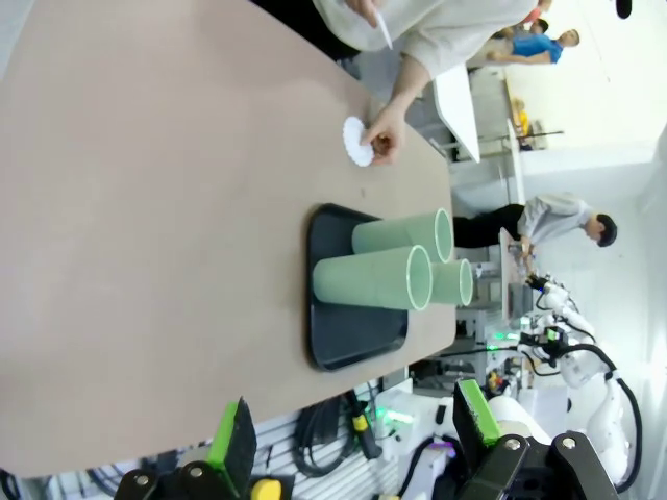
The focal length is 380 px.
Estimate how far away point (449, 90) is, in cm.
136.8
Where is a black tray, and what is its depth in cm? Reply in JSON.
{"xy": [348, 335], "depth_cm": 63.0}
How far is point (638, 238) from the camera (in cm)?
381.9
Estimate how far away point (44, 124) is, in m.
0.254
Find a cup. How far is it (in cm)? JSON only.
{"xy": [392, 278], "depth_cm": 47.4}
